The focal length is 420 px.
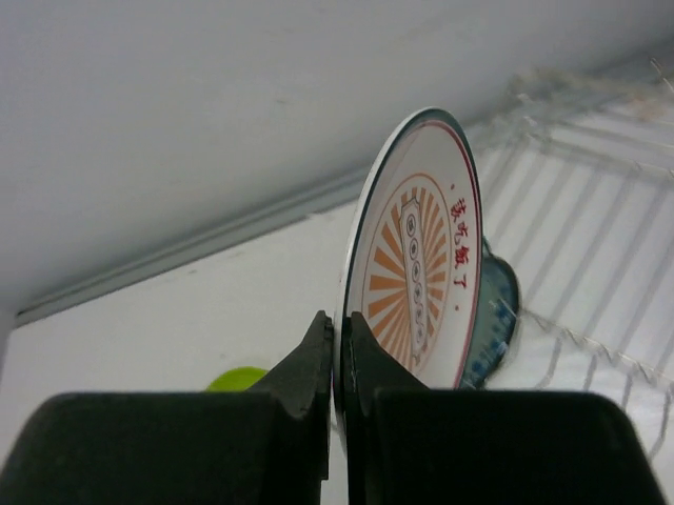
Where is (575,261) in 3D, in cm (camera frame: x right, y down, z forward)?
(24.3, 0.6, 42.7)

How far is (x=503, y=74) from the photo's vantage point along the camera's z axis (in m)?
0.485

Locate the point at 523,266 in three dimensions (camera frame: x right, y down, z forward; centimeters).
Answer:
(19.6, 1.2, 44.5)

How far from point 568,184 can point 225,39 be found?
0.393m

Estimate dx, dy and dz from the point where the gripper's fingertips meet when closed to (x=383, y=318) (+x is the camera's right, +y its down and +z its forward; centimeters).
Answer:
(1.9, 0.3, 2.2)

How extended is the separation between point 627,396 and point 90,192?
0.657 meters

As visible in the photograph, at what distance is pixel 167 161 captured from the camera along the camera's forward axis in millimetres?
526

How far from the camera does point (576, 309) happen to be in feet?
1.346

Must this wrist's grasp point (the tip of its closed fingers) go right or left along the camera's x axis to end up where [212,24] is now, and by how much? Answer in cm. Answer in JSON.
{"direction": "left", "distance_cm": 12.1}

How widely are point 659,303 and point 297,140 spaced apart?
429mm

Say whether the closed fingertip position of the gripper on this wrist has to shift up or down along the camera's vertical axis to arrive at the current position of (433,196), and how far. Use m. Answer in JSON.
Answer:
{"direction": "up", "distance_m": 0.050}

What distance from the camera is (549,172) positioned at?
0.472 m

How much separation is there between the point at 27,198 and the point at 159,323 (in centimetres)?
23.9

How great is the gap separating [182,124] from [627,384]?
1.748ft

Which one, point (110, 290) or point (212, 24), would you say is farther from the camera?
point (110, 290)

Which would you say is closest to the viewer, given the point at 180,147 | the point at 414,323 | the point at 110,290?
the point at 414,323

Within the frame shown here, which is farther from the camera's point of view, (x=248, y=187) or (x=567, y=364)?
(x=248, y=187)

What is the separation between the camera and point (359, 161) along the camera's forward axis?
1.884ft

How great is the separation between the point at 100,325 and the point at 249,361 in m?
0.296

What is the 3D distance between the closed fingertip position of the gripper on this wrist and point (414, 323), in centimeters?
6.0

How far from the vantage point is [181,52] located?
0.405m

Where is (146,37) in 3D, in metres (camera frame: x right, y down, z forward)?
(-0.185, -0.207, 0.388)

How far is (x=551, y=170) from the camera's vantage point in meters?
0.472

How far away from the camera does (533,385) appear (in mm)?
401

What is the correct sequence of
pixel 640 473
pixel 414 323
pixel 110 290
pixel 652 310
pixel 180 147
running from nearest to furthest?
pixel 640 473, pixel 414 323, pixel 652 310, pixel 180 147, pixel 110 290

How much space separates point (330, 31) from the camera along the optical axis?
410 mm

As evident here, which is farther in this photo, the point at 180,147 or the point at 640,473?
the point at 180,147
